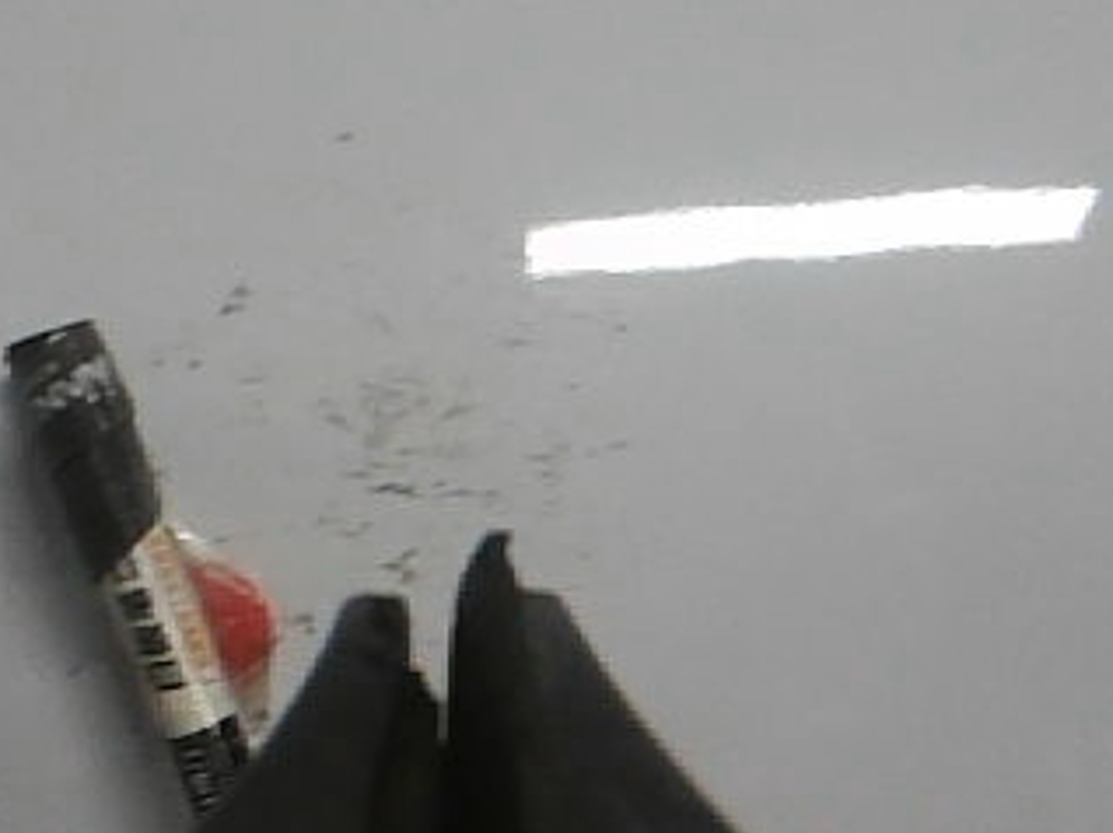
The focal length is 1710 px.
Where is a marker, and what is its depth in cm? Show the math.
Pixel: (89, 446)
Edge pixels: (100, 580), (182, 551)
Span in pixels = √((182 - 100)² + (580 - 551)²) = 87 px
Real span ≈ 1.6 cm
Distance from the camera = focal length · real span / span in pixels = 1710 · 1.6 / 87 = 31.4 cm
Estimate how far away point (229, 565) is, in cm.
35.0
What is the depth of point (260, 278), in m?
0.354
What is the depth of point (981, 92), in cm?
36.2
